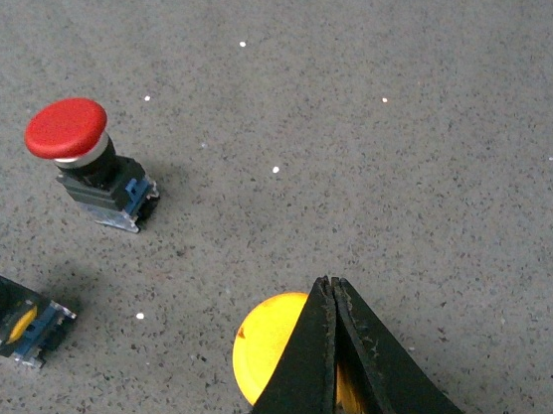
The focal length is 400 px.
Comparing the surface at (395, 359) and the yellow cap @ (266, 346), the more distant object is the yellow cap @ (266, 346).
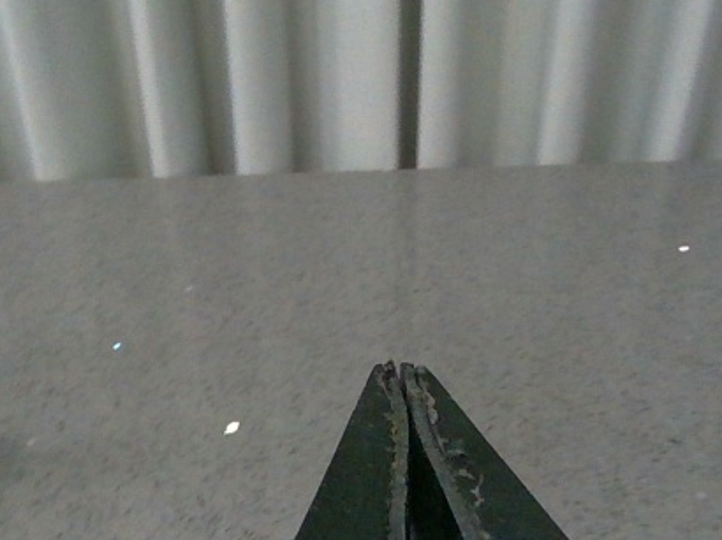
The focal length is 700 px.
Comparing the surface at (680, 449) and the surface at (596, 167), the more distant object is the surface at (596, 167).
